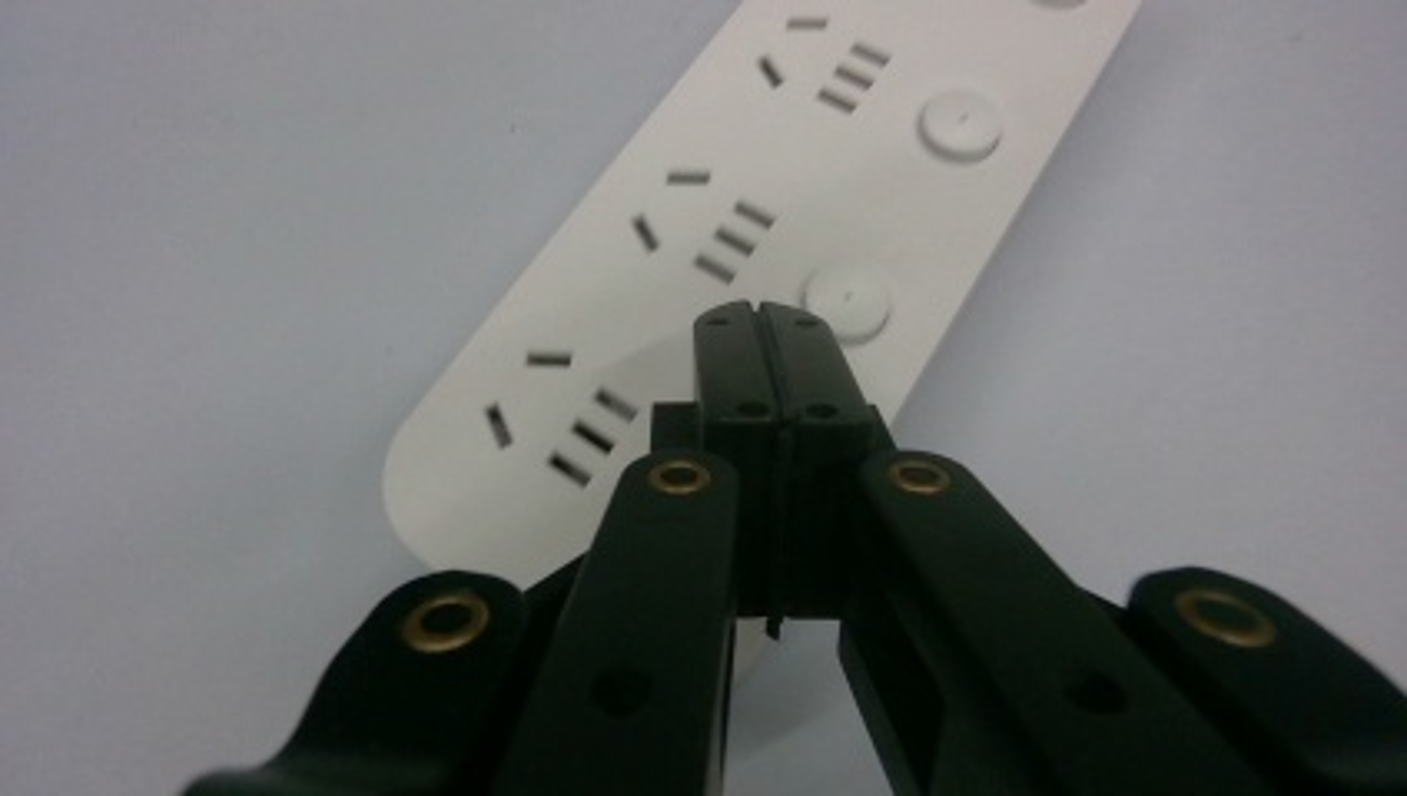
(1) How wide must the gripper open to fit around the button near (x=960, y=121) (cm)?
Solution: 1.4 cm.
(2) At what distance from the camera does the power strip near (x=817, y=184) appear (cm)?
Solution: 13.0 cm.
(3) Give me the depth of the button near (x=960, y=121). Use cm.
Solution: 13.1 cm.
